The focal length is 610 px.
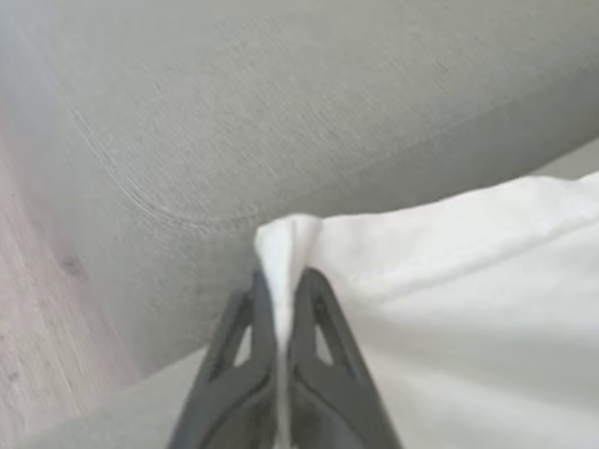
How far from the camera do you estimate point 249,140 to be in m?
0.435

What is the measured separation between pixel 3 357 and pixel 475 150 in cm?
61.9

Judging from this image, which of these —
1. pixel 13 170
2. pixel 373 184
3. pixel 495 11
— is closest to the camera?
pixel 373 184

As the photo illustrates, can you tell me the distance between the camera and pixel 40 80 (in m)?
0.597

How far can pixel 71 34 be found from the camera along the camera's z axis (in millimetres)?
609

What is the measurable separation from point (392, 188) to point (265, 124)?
0.334 feet

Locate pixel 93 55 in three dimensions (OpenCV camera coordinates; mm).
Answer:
(-193, -158, 567)

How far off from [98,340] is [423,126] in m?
0.504

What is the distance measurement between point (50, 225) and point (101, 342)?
27.4 cm

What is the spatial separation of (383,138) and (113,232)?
0.212 metres

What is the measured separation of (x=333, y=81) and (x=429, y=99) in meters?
0.074

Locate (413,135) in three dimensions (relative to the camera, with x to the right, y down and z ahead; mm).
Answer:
(83, -65, 452)

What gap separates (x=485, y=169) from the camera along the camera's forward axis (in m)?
0.473

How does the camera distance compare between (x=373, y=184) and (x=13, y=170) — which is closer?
(x=373, y=184)

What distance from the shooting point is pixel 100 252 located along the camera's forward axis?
489 millimetres

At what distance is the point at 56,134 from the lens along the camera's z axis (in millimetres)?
548

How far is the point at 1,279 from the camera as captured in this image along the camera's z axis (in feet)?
2.813

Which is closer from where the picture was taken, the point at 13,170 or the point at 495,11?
the point at 495,11

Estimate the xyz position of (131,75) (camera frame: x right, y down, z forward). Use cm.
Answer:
(-14.3, -12.7, 52.0)

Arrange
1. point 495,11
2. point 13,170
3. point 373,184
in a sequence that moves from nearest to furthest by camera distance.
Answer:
1. point 373,184
2. point 495,11
3. point 13,170

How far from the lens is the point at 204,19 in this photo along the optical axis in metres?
0.568

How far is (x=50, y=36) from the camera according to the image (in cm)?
62.8
